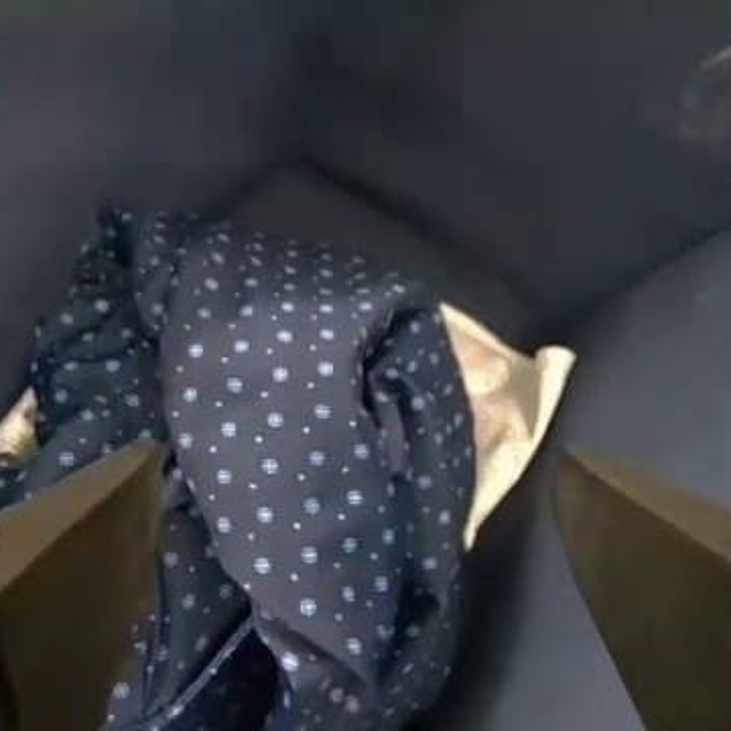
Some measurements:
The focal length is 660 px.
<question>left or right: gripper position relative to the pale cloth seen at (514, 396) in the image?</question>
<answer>left</answer>
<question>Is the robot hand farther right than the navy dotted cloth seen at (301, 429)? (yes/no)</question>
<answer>yes</answer>
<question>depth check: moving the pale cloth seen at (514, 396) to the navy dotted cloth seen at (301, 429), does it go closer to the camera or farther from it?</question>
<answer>closer</answer>
